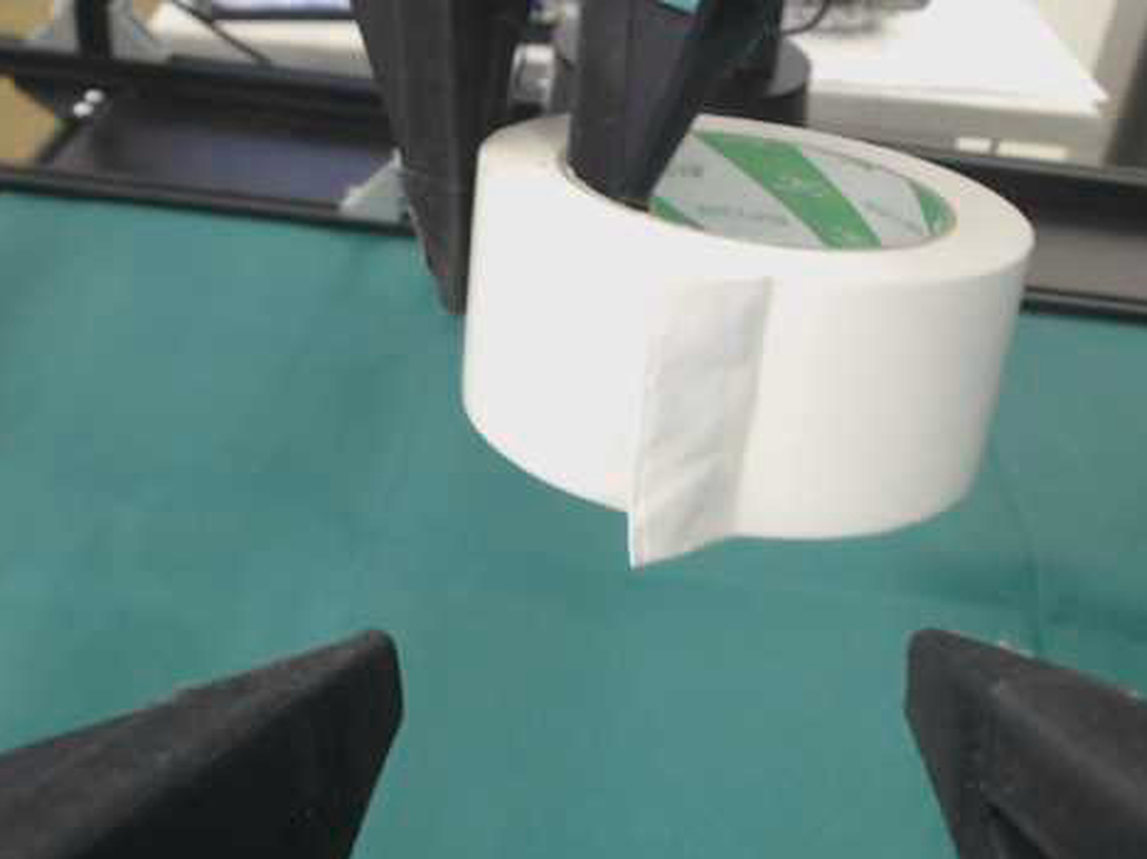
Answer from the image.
Quick check: width of the duct tape @ (x=747, y=333)?
=> 0.103 metres
The duct tape @ (x=747, y=333) is how far from the camera?
=> 0.271 metres
